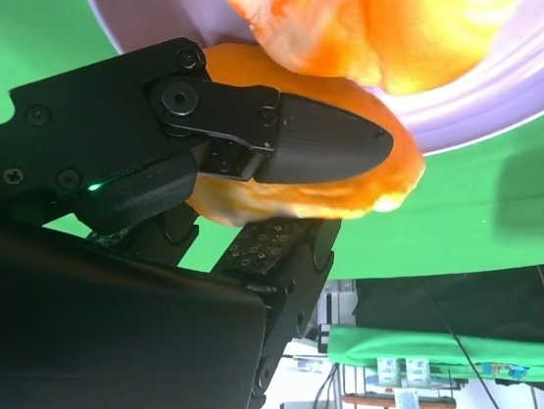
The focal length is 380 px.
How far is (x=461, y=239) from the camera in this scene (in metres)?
0.38

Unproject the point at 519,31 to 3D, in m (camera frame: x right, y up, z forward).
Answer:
(0.101, 0.070, 0.153)

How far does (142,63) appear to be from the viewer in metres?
0.08

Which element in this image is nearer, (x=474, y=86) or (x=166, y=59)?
(x=166, y=59)

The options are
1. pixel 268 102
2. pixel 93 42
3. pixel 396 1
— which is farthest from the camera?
pixel 93 42

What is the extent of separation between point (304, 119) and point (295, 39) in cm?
4.7

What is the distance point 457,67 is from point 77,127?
0.361 feet

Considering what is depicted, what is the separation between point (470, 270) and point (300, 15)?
1.475ft

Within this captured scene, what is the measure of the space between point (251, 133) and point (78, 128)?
3.3 centimetres

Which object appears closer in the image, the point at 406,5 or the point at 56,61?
the point at 406,5

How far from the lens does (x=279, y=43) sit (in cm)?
12.5

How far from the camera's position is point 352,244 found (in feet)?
1.31

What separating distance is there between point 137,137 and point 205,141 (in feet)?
0.04

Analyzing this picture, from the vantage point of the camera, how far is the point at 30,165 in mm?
64

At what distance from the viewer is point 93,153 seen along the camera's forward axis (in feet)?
0.22

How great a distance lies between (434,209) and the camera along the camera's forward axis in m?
0.32

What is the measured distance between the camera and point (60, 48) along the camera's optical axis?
0.18 metres

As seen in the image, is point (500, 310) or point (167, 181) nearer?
point (167, 181)

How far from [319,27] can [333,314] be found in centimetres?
75.6

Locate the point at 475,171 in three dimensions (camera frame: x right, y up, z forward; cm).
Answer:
(14.3, 2.3, 26.4)

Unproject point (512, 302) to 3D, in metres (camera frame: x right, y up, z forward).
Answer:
(0.440, -0.180, 0.693)

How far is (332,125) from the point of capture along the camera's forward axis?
92 mm

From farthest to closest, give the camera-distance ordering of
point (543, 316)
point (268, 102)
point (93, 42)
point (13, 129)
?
1. point (543, 316)
2. point (93, 42)
3. point (268, 102)
4. point (13, 129)
